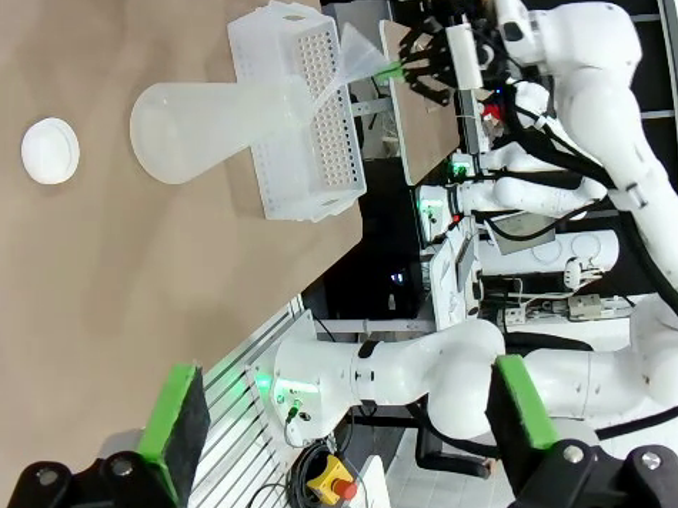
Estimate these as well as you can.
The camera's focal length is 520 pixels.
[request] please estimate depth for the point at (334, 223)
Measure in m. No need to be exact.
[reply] 0.89 m
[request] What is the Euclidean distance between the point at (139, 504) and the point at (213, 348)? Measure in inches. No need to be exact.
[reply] 19 in
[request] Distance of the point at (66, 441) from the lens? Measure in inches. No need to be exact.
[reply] 14 in
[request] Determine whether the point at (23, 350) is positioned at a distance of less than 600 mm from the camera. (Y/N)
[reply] Y
